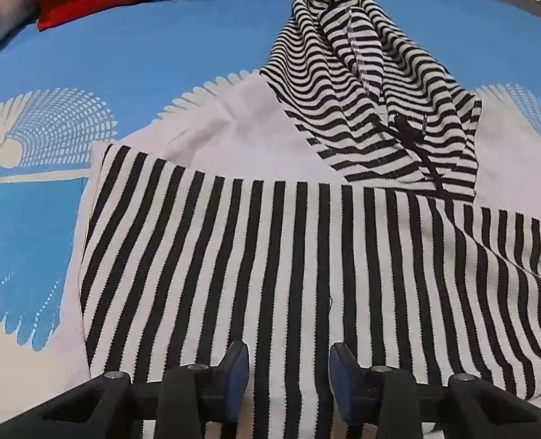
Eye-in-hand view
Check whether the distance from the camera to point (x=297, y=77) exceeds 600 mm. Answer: No.
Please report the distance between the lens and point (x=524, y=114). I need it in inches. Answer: 14.8 in.
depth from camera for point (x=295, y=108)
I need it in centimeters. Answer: 34.1 cm.
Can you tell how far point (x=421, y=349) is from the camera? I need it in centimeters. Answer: 19.0 cm.
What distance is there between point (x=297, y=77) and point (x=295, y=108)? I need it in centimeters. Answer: 8.0 cm.
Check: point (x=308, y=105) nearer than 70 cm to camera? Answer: Yes.
